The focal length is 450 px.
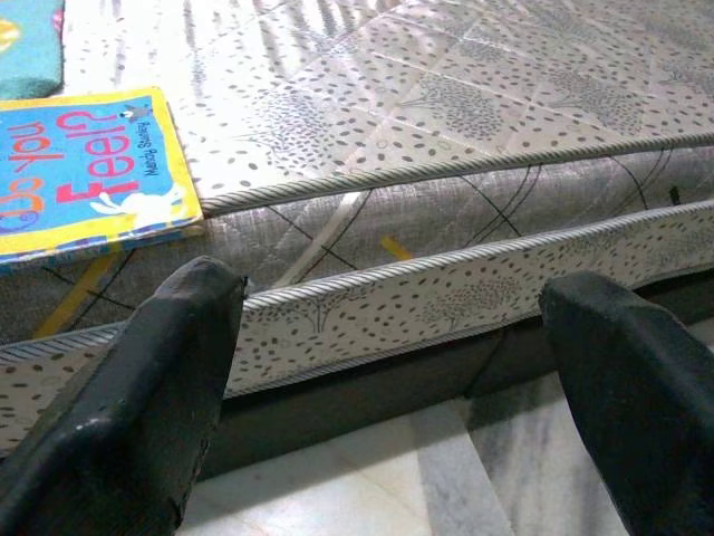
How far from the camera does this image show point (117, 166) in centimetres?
28.7

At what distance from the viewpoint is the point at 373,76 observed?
0.418 metres

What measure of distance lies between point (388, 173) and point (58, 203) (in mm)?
205

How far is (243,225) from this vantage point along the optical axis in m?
0.290

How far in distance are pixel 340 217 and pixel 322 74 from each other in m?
0.174

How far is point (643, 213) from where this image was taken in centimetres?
41.8

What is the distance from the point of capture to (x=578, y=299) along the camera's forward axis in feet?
0.279

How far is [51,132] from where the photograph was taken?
1.001 feet

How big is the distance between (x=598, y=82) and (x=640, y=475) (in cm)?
49.5

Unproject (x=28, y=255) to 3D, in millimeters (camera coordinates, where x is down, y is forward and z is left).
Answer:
(-4, 232, 169)

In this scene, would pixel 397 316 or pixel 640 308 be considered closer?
pixel 640 308

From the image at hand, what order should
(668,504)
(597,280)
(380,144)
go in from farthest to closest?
(380,144)
(597,280)
(668,504)

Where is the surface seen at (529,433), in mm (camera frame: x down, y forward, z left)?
(251, 664, -251)

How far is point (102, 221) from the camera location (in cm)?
25.3

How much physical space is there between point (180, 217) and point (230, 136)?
0.100 metres

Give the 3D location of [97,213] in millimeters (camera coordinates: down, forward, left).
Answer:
(-28, 256, 148)

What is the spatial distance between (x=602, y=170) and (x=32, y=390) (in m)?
0.456

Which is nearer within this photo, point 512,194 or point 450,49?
point 512,194

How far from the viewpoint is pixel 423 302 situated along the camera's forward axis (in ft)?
1.282

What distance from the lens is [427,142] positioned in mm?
358

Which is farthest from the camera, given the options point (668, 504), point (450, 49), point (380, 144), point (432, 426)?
point (432, 426)

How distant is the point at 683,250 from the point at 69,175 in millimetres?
590

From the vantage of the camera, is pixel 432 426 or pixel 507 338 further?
pixel 432 426
